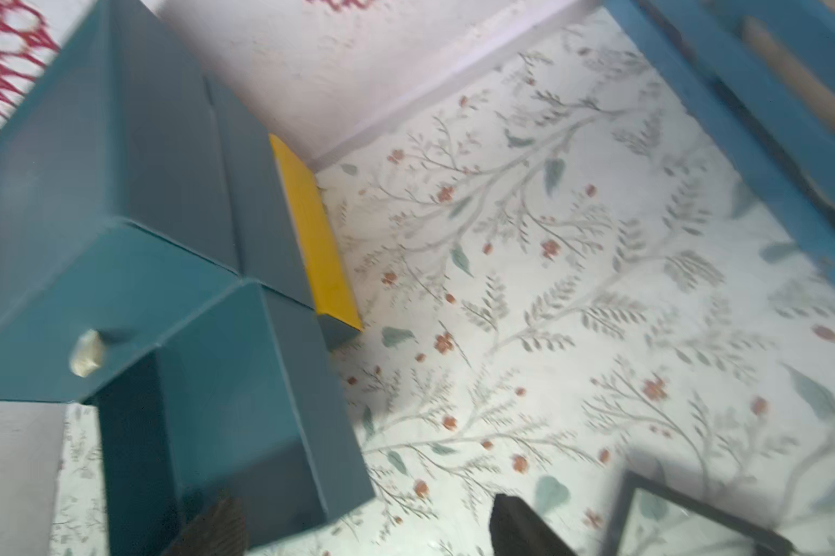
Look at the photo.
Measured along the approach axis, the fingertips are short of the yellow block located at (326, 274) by 9.2in.
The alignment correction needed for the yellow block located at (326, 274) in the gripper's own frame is 1.5in left and 1.0in down.
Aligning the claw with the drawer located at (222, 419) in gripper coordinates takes 4.7in left and 4.6in down.
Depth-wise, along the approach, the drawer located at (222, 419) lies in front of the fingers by 6.5in.
